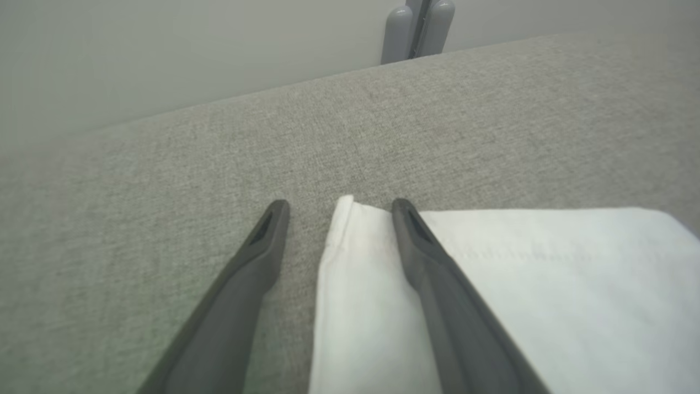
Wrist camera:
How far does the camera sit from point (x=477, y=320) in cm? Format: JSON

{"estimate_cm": 5.9}

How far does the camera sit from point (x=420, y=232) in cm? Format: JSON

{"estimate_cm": 8.6}

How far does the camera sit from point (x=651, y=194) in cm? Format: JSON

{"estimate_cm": 9.5}

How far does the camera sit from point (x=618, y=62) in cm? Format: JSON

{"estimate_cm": 14.5}

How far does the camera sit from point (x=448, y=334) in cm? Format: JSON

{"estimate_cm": 6.1}

